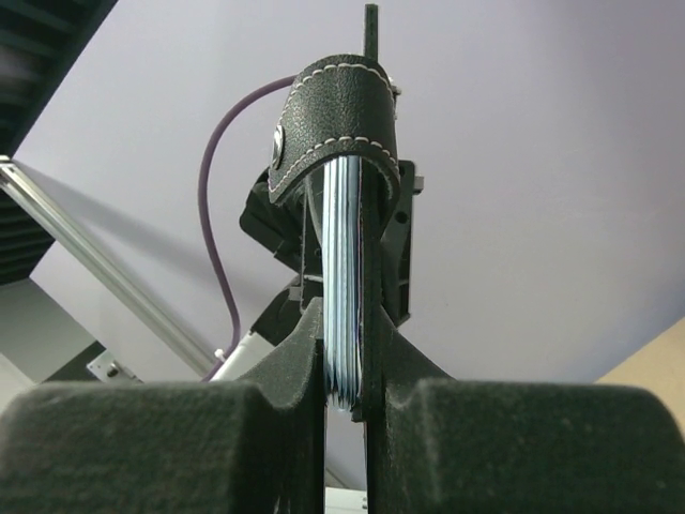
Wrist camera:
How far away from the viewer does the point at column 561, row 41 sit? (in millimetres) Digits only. 564
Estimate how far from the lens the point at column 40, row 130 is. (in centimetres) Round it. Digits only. 72
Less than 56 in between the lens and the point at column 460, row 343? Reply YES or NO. YES
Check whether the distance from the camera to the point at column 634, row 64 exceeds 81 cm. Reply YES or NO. NO
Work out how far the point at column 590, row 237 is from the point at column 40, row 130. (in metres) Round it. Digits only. 0.91
